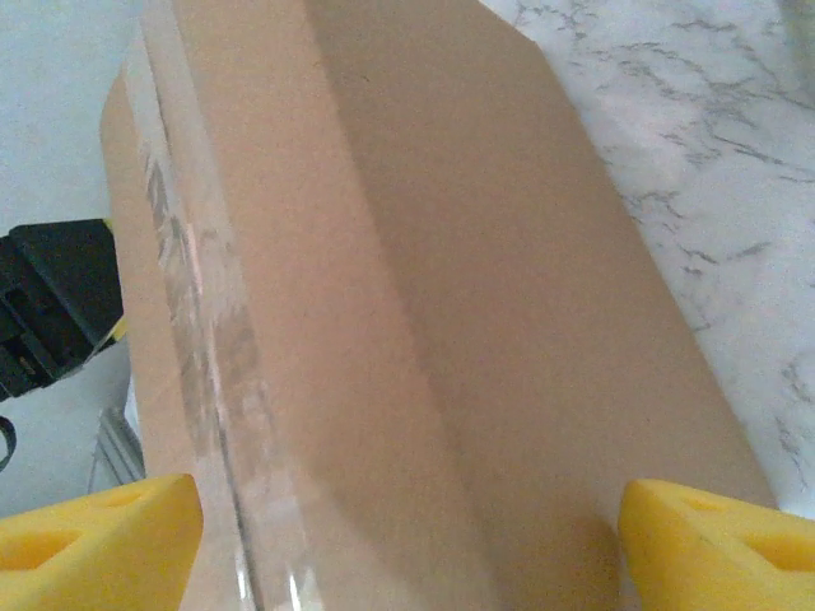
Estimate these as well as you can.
Q1. How far away from the viewer does the box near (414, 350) sit?
[A] 4.2 cm
[B] 8.8 cm
A1. B

Q2. Please check if the fingers are aligned to the box within 4 cm.
[A] No
[B] Yes
A2. B

